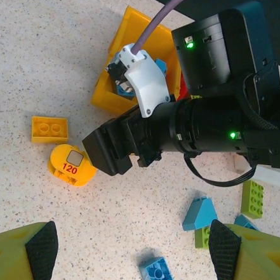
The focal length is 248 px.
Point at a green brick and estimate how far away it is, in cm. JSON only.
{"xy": [252, 197], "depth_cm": 44.6}
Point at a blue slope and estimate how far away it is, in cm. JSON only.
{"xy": [200, 213], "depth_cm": 37.7}
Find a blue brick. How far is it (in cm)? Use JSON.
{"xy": [159, 279], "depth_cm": 32.5}
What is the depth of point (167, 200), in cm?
39.7
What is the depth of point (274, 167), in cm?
18.1
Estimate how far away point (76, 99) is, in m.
0.398
